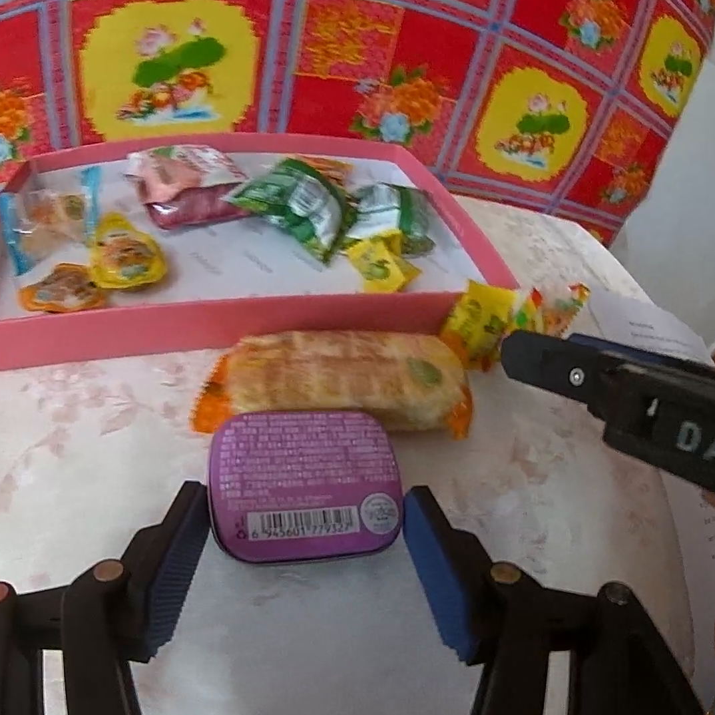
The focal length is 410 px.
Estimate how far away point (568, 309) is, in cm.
16.7
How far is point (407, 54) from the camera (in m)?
0.21
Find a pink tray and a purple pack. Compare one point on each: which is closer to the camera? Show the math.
Pink tray: at (140, 329), depth ≈ 14.9 cm
Purple pack: at (299, 485), depth ≈ 11.4 cm
Depths: 11.4 < 14.9
Closer to the camera: purple pack
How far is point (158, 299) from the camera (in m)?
0.18
